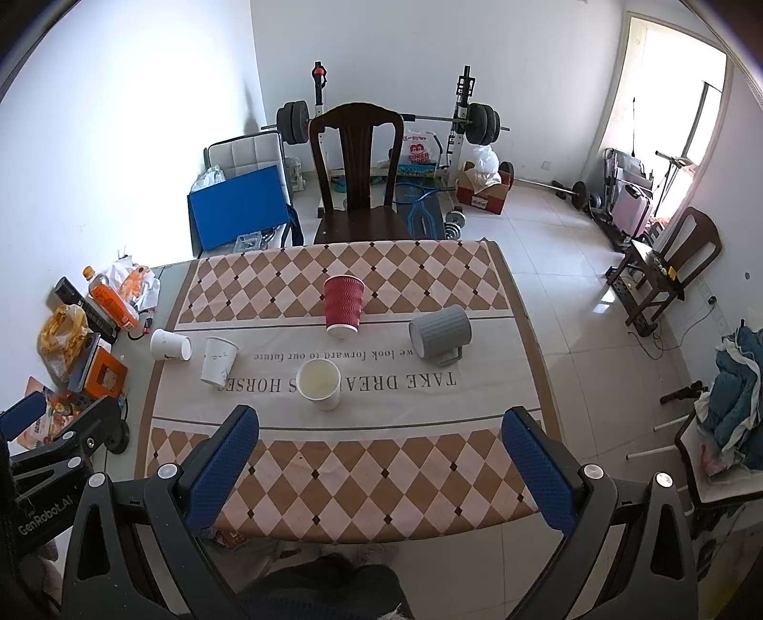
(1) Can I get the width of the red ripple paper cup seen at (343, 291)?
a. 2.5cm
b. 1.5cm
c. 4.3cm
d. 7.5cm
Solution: d. 7.5cm
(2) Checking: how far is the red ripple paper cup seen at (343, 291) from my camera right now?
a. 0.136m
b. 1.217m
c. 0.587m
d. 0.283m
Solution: c. 0.587m
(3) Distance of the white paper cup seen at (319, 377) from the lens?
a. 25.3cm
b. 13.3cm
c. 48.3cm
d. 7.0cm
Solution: c. 48.3cm
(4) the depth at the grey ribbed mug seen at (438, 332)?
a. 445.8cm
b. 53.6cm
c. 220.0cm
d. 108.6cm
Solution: b. 53.6cm
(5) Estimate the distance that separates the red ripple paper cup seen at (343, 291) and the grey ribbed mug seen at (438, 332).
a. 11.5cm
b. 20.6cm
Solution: b. 20.6cm
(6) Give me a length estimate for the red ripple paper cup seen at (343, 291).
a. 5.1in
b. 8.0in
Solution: a. 5.1in
